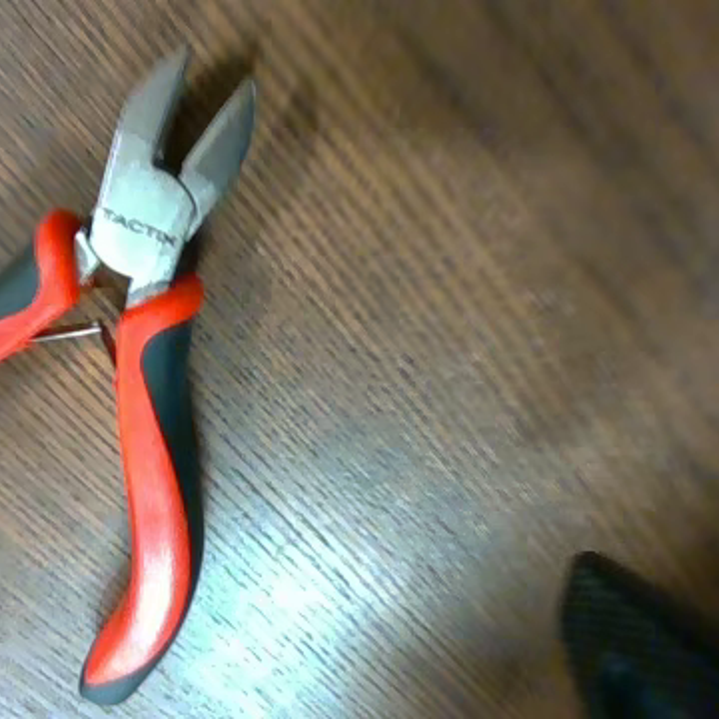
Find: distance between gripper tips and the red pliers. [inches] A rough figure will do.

approx 2 inches

